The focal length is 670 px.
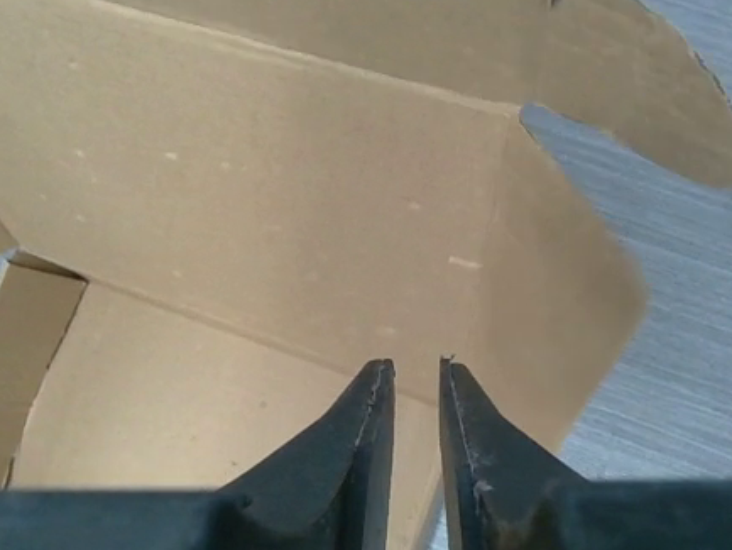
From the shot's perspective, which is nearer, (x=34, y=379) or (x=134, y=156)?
(x=134, y=156)

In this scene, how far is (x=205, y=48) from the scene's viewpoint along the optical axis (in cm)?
19.3

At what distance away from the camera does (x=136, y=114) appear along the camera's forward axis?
9.27 inches

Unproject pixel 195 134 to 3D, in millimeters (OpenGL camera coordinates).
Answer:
(-57, 47, -231)

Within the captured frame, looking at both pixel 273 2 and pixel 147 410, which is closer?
pixel 273 2

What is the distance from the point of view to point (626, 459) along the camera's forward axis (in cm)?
35.3

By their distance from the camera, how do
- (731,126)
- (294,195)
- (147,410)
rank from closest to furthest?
(731,126) < (294,195) < (147,410)

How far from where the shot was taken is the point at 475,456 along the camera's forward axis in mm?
88

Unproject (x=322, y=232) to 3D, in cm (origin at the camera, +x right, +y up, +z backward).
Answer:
(-1.6, 1.5, -24.8)

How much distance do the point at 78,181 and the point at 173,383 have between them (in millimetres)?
154

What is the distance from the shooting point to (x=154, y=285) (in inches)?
14.63

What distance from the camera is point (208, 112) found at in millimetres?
218

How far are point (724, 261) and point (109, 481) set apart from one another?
381 mm

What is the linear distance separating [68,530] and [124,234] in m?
0.31

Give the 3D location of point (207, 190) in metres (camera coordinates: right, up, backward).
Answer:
(-0.060, 0.032, -0.257)

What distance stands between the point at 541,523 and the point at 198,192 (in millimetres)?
239

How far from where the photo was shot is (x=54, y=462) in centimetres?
41.4

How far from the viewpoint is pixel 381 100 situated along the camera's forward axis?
17.9cm

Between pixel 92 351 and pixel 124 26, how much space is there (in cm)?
27.0

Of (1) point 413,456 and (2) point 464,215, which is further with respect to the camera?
(1) point 413,456

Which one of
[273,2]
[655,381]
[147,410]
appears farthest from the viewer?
[147,410]

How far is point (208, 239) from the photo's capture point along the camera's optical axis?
0.29 meters

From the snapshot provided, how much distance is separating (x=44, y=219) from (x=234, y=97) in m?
0.18
